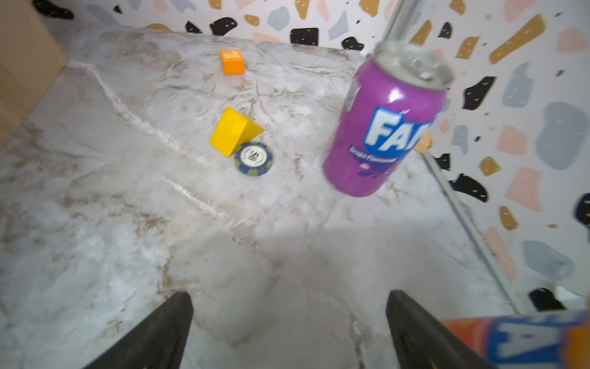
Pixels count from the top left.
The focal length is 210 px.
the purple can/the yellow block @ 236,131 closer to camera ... the purple can
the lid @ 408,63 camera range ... 13.4 cm
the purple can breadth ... 5.9 cm
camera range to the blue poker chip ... 21.6 cm
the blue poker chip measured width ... 3.9 cm
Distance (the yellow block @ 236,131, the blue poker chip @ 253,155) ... 2.8 cm
